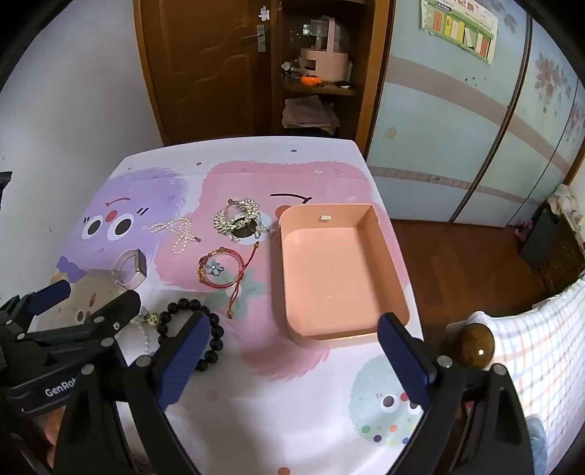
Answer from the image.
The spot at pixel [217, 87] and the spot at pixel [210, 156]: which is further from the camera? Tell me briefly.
the spot at pixel [217, 87]
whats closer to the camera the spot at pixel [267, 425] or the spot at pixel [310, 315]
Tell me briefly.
The spot at pixel [267, 425].
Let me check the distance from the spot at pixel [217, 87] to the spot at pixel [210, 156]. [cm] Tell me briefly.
Approximately 110.4 centimetres.
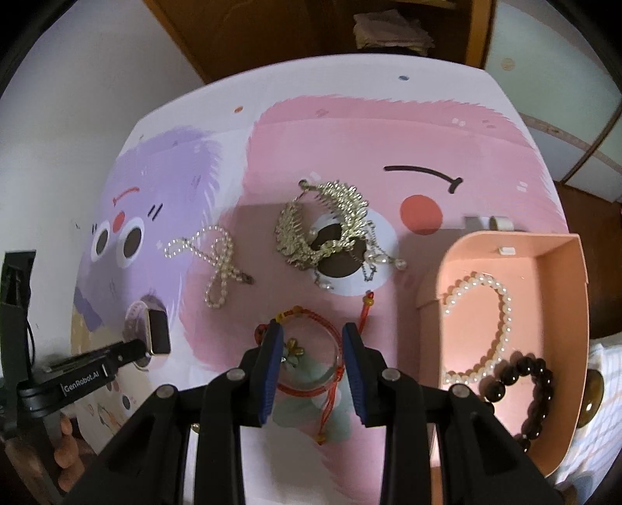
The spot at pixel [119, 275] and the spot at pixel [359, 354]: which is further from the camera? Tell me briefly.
the spot at pixel [119, 275]
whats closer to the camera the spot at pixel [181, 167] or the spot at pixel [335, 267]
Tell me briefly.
The spot at pixel [335, 267].
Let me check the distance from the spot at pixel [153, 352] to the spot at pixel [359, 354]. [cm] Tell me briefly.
Approximately 17.6 centimetres.
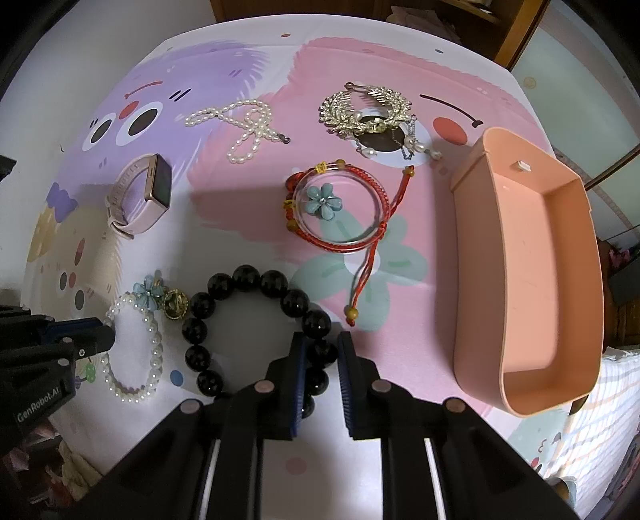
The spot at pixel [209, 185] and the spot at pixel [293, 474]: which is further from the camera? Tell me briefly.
the spot at pixel [209, 185]
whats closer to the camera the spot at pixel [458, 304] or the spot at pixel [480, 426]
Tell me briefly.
The spot at pixel [480, 426].
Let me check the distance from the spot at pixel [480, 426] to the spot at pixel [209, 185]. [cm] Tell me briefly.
Approximately 19.5 centimetres.
